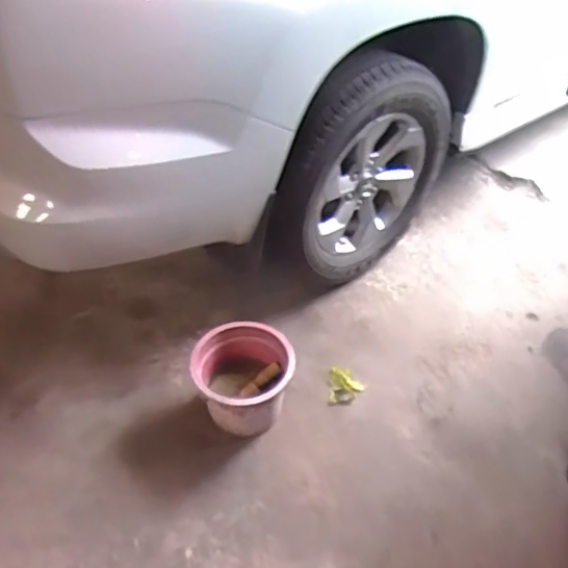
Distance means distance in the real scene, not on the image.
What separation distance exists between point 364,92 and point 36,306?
4.103 feet

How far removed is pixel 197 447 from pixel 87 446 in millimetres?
303

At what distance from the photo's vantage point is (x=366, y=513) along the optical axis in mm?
1460

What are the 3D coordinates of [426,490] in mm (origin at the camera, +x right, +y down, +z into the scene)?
(358, 520, 1497)

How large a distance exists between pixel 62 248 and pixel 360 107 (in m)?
0.81

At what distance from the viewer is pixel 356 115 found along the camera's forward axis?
5.104ft

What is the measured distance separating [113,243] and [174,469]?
2.023 feet

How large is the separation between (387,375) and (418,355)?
0.12 meters

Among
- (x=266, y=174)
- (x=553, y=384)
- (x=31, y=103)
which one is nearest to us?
(x=31, y=103)

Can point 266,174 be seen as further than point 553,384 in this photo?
No

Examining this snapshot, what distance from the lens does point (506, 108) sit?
2.21 meters

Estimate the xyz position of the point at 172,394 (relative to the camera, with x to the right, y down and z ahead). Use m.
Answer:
(-0.315, 0.312, 1.675)

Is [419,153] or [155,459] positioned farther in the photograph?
[419,153]

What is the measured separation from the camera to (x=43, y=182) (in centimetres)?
112.8

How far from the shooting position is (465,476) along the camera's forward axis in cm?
154.0

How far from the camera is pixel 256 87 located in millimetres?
1233

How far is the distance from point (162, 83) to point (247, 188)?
12.51 inches

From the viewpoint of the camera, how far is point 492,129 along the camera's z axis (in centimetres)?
216.4

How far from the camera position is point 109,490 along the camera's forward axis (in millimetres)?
1500

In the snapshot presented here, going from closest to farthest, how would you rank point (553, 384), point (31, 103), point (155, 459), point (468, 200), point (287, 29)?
point (31, 103) → point (287, 29) → point (155, 459) → point (553, 384) → point (468, 200)

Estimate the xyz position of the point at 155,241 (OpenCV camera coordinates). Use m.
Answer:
(-0.288, -0.094, 1.332)

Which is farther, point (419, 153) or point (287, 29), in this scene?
point (419, 153)

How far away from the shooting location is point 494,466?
5.131 ft
